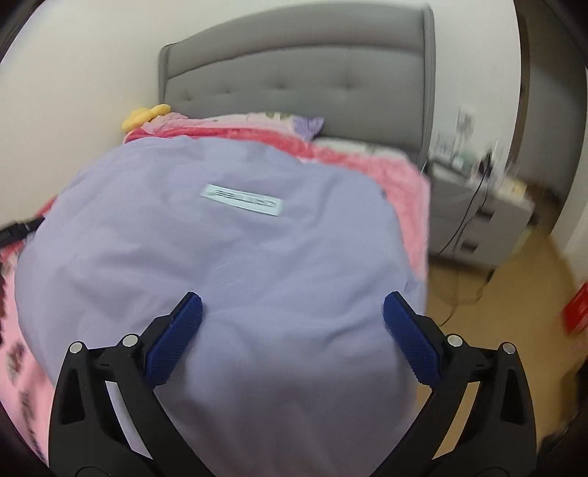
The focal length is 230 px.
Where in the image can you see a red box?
[577, 308]

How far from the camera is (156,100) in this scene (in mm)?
1127

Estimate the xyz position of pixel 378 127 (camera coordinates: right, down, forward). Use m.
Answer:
(0.321, -0.402, 0.747)

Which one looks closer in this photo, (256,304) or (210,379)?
(210,379)

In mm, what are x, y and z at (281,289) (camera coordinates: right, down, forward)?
(-6, 29, 116)

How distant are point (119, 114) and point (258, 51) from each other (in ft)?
2.95

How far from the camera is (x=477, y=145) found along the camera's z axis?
0.73m

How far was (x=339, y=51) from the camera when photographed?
67.1 centimetres

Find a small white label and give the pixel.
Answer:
(243, 200)

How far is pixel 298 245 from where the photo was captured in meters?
0.14

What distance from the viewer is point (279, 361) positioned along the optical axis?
8.7 cm

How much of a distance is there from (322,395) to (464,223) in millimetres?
873

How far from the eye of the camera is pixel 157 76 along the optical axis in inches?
40.83

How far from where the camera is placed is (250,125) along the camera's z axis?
72.4 centimetres

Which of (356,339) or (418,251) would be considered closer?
(356,339)

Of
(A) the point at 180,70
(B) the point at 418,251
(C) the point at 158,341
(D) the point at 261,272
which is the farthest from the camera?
(A) the point at 180,70

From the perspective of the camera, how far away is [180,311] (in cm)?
8.4

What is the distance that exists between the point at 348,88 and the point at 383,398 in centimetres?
92.5

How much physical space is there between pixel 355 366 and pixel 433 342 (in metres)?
0.04

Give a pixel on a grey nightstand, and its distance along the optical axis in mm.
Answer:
[474,209], 621 mm
